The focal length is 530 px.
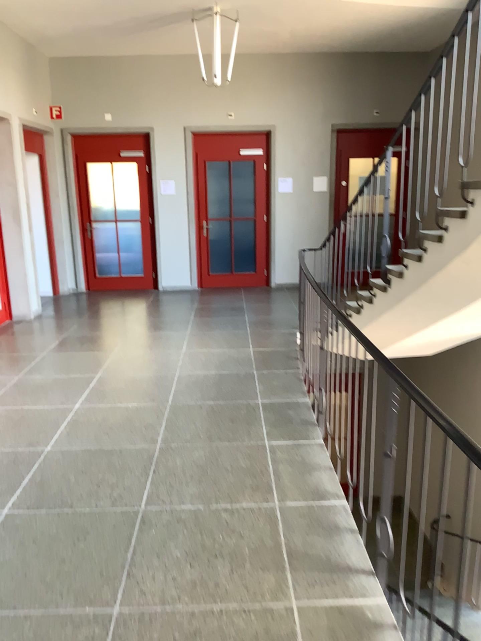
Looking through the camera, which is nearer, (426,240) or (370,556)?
(370,556)

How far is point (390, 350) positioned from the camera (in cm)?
489

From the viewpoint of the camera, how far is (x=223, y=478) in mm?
2990

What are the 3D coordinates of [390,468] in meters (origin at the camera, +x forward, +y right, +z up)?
(1.97, 0.56, -0.57)

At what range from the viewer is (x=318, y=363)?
3.50 meters

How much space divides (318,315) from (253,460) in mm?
983

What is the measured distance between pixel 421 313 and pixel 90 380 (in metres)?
2.76

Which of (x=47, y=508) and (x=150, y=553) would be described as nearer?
(x=150, y=553)

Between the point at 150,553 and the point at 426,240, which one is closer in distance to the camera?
the point at 150,553

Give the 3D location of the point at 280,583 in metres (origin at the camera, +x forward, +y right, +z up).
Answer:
(2.19, 0.17, -1.11)

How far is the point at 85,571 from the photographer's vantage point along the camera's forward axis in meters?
2.27

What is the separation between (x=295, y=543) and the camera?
7.99 ft

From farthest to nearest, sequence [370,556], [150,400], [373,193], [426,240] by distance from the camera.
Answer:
1. [373,193]
2. [150,400]
3. [426,240]
4. [370,556]

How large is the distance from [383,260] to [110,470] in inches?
107

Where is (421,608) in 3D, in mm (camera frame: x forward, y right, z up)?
(1757, 597, -972)

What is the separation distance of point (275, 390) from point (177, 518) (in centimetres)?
182

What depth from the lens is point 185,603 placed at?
209cm

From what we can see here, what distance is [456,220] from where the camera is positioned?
10.3 ft

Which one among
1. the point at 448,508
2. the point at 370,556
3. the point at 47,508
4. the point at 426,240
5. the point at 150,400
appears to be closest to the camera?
the point at 448,508

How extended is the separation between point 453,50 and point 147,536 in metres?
3.05

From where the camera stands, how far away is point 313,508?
270 centimetres

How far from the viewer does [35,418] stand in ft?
12.4

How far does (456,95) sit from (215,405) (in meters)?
2.57
